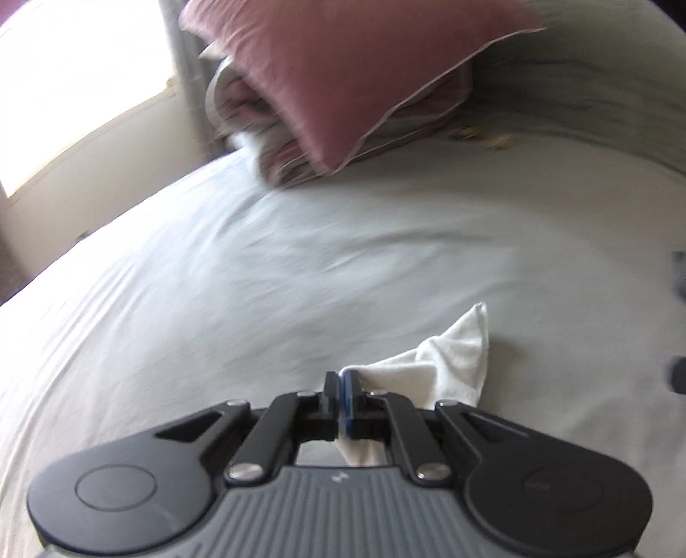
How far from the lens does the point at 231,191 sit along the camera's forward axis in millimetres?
589

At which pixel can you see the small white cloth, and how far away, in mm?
(449, 365), 153 mm

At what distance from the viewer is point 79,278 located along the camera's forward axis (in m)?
0.529

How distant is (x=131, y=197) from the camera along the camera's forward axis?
1583 millimetres

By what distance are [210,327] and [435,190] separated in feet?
0.942

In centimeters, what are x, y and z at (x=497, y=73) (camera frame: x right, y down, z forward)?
(31.3, -45.6, 45.8)

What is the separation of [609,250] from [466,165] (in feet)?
0.795

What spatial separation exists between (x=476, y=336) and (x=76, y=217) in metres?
2.210

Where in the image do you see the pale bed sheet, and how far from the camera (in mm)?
(215,279), 336 mm

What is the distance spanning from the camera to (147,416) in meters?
0.211

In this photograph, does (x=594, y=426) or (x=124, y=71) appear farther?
(x=124, y=71)

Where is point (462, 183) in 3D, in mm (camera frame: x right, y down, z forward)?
(149, -145, 350)

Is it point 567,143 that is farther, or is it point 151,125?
point 151,125

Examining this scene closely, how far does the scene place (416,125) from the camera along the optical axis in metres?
0.510

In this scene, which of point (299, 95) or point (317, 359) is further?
point (299, 95)

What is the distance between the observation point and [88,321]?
366 millimetres

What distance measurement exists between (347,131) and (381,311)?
255 millimetres

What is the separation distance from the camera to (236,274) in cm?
32.9

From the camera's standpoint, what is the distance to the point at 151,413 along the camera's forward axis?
213 mm
